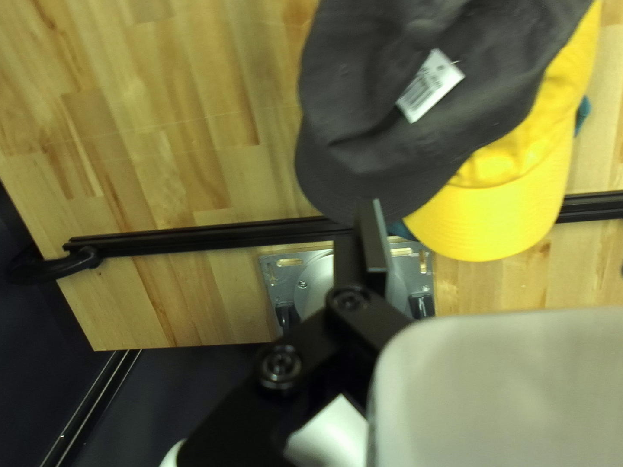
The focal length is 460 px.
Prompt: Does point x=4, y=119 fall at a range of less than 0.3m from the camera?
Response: No

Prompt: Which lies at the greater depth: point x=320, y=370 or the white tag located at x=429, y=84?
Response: The white tag located at x=429, y=84.

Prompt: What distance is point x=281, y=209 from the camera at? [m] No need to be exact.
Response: I'd say 0.48m.

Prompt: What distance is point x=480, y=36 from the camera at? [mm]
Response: It's 266mm away.

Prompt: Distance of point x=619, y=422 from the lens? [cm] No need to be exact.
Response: Roughly 6cm from the viewpoint.

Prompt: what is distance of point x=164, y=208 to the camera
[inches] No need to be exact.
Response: Roughly 19in from the viewpoint.

